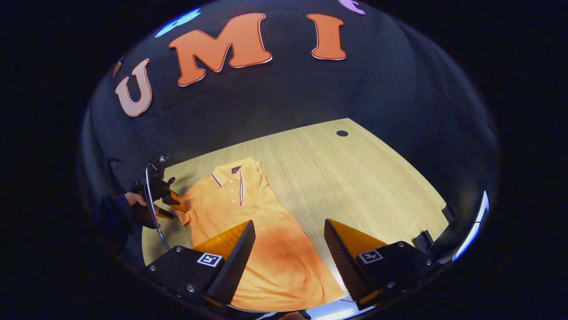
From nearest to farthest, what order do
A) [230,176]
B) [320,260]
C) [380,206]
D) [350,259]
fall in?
[350,259]
[320,260]
[380,206]
[230,176]

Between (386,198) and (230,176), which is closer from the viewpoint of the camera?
(386,198)

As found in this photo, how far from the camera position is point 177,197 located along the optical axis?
0.334m

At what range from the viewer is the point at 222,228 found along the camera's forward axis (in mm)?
307

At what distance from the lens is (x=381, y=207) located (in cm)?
28.8

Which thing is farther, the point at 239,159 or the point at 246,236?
the point at 239,159

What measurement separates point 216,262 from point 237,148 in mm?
604

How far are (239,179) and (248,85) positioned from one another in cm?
38.5

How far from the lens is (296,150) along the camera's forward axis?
53.2 centimetres

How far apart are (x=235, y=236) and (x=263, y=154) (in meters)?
0.454

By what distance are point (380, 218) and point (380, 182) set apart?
12.6 centimetres

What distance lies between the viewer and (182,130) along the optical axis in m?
0.489

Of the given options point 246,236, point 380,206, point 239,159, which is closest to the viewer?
point 246,236

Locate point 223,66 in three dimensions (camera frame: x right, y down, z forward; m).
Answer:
(-0.209, -0.379, 0.343)

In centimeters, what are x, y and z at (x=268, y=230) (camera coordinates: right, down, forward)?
(-3.8, 17.8, 29.8)

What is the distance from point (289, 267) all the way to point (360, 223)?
0.196 meters

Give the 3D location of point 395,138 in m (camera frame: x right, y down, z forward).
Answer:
(0.687, -0.175, 0.678)

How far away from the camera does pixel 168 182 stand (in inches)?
19.24

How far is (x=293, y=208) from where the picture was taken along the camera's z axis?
1.131 feet

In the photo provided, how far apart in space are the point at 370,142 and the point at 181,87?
77.9cm

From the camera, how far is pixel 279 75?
17.11 inches

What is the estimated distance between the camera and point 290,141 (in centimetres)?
58.8

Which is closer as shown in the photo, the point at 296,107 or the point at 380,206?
the point at 380,206
